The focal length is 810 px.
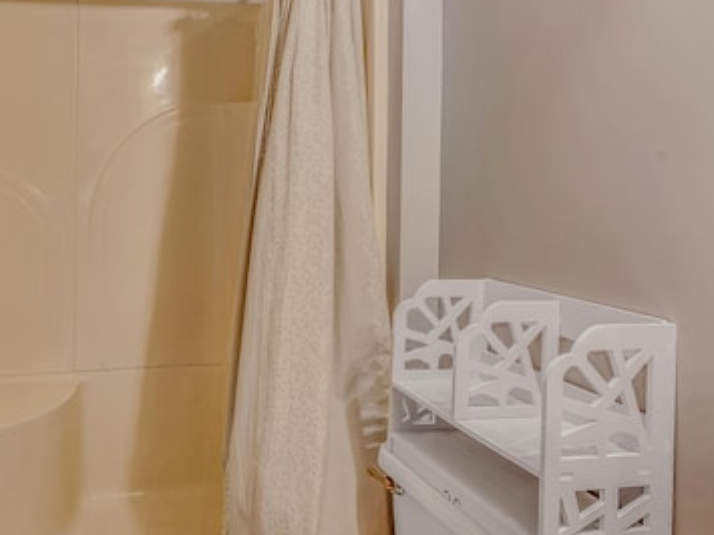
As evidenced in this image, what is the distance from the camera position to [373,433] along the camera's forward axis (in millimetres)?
1756

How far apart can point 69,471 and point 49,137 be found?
1.06 metres

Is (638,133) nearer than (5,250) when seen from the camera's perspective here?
Yes

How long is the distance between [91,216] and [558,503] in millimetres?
2049

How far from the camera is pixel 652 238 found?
1163 mm

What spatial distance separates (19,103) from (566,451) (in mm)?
2153

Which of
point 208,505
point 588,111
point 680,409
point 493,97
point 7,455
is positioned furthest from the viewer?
point 208,505

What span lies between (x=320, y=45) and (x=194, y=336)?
1.33 metres

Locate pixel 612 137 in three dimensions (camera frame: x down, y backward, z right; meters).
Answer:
(-0.20, -1.26, 0.40)

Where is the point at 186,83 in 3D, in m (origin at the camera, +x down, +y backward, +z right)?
(-0.62, -2.72, -0.57)

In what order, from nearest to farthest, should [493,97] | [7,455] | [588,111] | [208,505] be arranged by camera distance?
[588,111], [493,97], [7,455], [208,505]

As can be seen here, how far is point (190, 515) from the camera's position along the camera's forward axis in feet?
8.70

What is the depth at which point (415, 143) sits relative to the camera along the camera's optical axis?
1842 mm

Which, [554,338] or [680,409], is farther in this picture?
[554,338]

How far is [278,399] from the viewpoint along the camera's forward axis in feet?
5.59

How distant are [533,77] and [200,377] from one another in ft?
5.61

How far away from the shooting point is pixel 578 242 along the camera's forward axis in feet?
4.43

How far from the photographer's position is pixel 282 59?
177 cm

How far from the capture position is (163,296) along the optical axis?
2.75m

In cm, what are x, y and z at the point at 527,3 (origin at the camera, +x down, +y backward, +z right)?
(-49, -152, 32)

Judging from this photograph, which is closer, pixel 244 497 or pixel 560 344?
pixel 560 344

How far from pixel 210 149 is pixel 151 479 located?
3.72 ft

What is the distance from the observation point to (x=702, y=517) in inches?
41.9
